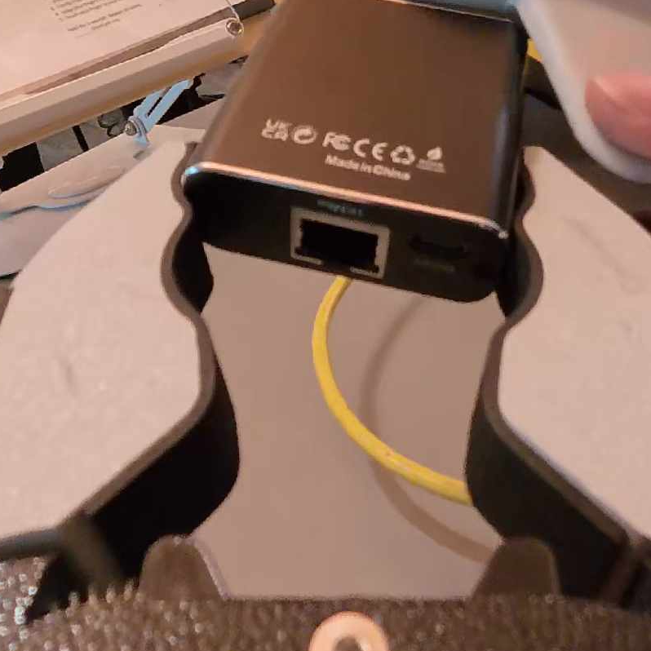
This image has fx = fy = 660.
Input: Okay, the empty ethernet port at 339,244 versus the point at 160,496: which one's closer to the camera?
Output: the point at 160,496
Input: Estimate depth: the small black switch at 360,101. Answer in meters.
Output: about 0.107 metres
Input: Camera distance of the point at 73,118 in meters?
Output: about 0.397 metres
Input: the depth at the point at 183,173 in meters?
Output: about 0.110 metres
